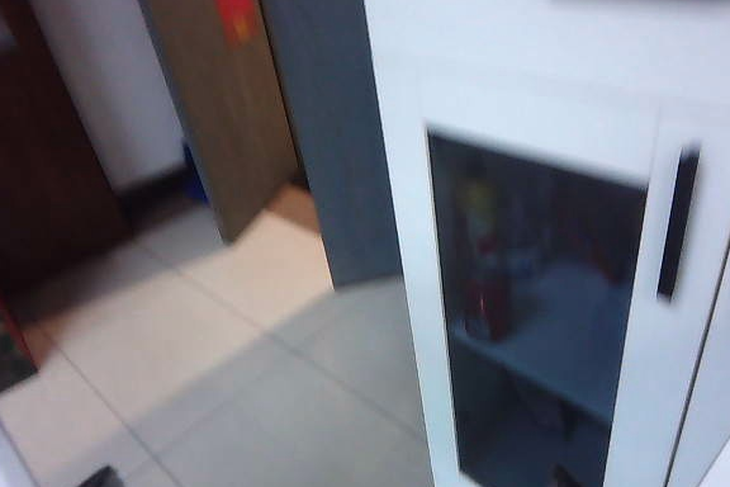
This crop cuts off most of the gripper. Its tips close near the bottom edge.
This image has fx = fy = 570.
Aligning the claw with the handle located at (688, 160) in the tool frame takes 9.2 inches right and 3.4 inches down.
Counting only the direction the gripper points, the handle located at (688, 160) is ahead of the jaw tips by 14.1 inches.
